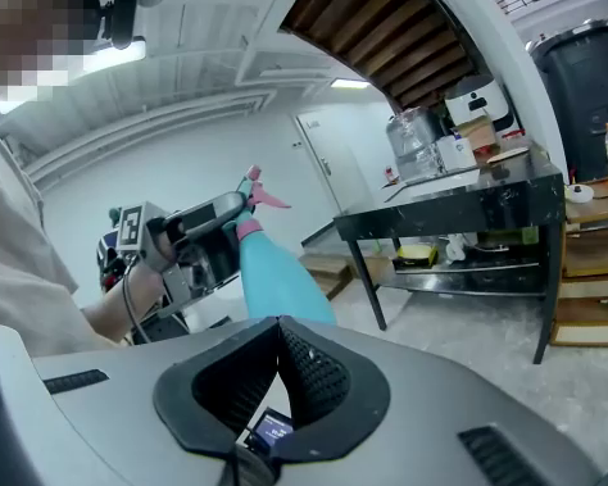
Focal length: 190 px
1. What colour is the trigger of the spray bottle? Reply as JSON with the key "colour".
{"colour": "pink"}
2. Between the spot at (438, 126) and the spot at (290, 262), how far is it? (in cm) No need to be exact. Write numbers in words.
Two hundred forty-eight centimetres
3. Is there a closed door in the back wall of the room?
Yes, there is.
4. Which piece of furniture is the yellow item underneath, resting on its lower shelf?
The black table
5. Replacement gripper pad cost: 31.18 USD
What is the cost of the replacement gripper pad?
31.18 USD
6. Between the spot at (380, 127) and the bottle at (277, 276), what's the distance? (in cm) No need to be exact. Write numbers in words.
Five hundred twenty-one centimetres
